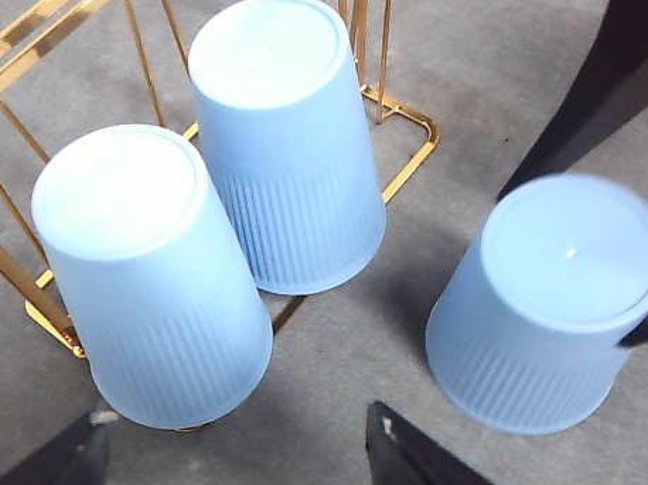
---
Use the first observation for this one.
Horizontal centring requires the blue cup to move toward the right.
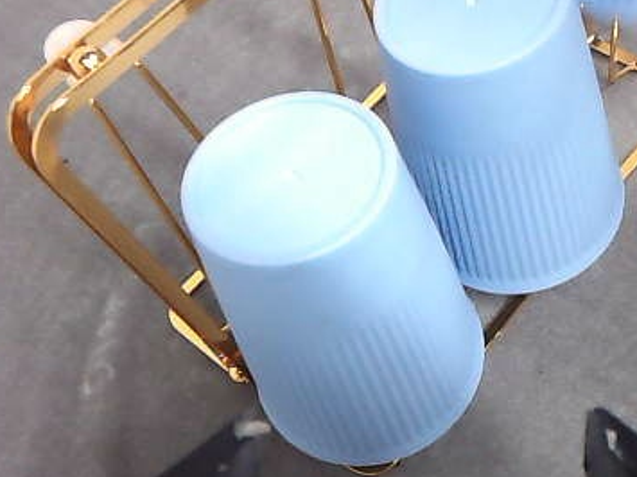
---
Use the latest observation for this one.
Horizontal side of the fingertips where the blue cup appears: right
